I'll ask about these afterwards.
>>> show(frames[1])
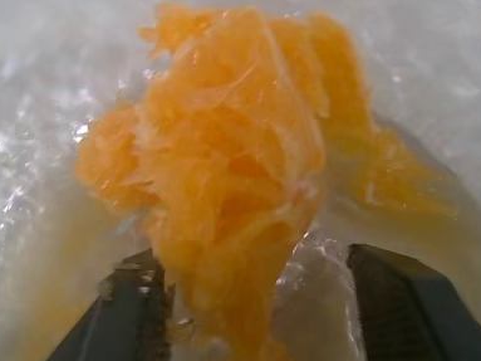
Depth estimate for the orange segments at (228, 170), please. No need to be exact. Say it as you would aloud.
Three inches.

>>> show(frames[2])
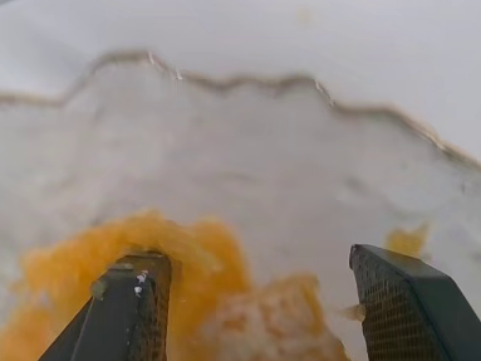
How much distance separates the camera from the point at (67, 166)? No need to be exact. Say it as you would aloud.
Five inches.

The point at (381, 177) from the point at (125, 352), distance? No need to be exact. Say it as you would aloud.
Four inches.

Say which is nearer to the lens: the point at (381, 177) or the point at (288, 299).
The point at (288, 299).

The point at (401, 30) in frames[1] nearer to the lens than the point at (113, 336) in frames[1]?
Nope.

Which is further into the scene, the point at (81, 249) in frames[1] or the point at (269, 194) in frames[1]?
The point at (81, 249) in frames[1].

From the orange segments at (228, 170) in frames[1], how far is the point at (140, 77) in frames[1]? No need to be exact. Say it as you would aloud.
Two inches.

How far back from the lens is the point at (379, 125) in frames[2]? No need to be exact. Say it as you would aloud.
Six inches.

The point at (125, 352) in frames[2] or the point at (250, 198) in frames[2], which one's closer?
The point at (125, 352) in frames[2].

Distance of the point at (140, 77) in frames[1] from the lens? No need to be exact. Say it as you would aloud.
Five inches.

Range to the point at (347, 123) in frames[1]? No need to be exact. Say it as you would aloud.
Four inches.

